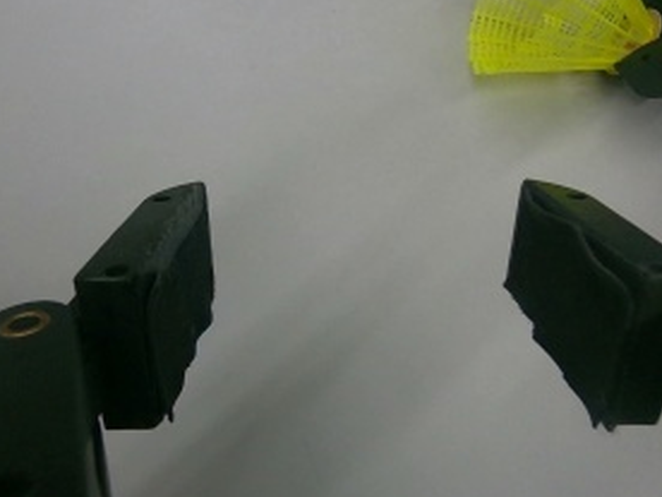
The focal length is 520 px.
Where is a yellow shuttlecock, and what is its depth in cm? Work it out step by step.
Position in the image: (560, 18)
Opposite edges: (473, 13), (656, 13)
Span in the image = 656 - 473 = 183 px
Actual span: about 6.7 cm
Distance = focal length * actual span / span in the image = 520 * 6.7 / 183 = 19.0 cm
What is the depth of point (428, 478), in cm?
14.9
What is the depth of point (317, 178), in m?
0.184
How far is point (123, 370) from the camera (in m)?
0.076
